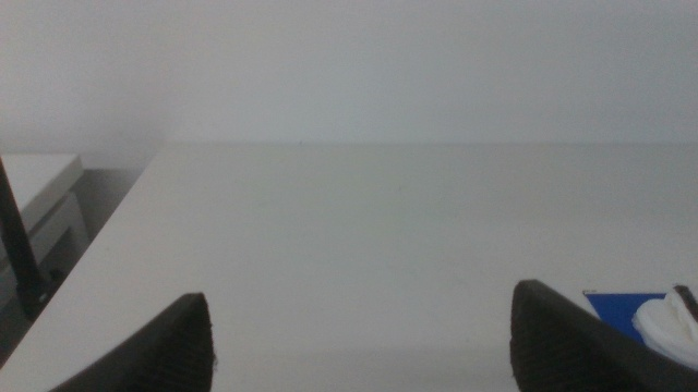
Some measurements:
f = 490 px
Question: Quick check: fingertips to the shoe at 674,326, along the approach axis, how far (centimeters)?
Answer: about 18.5 cm

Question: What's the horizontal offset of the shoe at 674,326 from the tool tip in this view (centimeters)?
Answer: right: 22.0 cm

